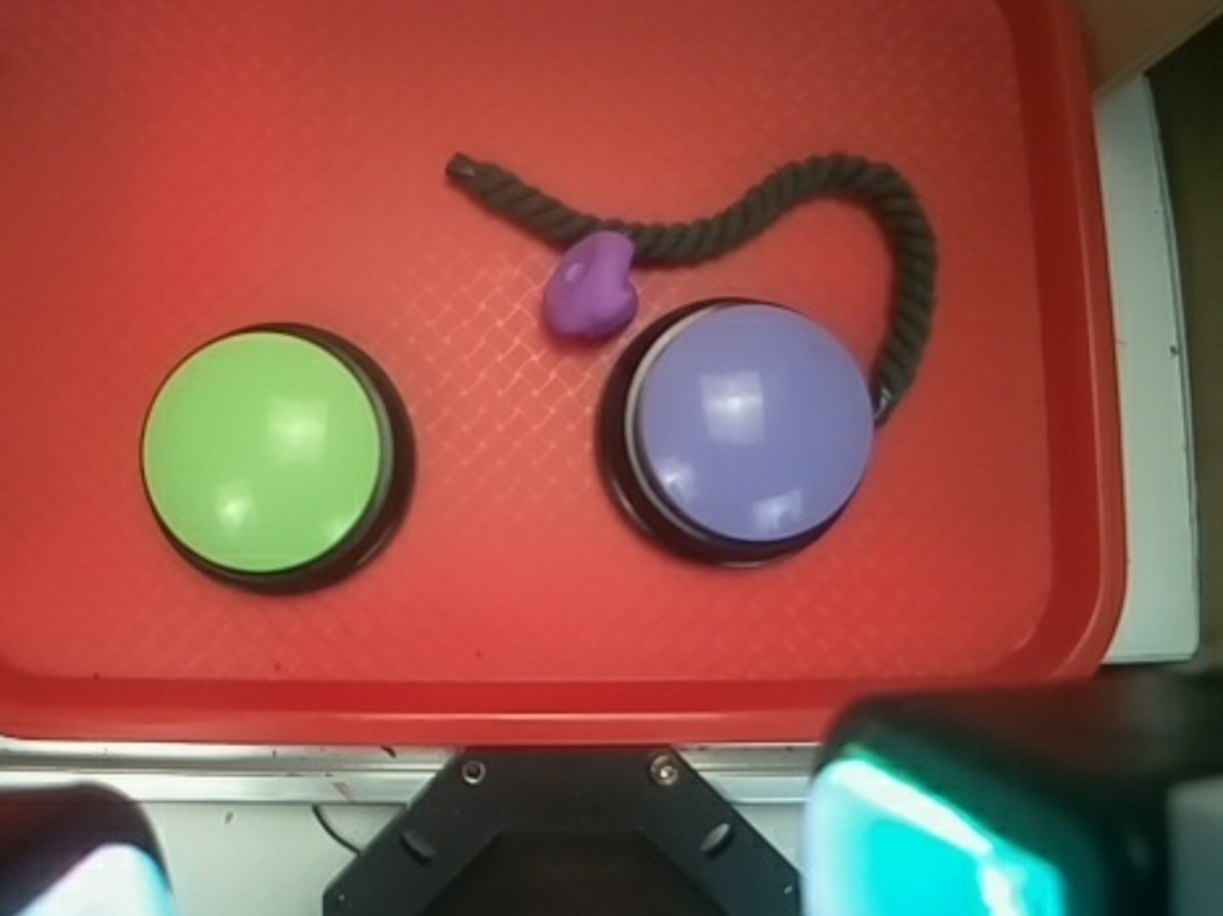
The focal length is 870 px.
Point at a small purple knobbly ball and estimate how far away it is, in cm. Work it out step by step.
Pixel: (586, 295)
Edge pixels: (590, 234), (590, 339)
Size in the image = 339 - 234 = 105 px
Physical size ≈ 3.2 cm
Distance from the camera = focal length · physical size / size in the image = 870 · 3.2 / 105 = 26.5 cm
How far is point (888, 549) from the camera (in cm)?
28.9
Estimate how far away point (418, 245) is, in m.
0.29
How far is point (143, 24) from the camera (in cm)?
29.1
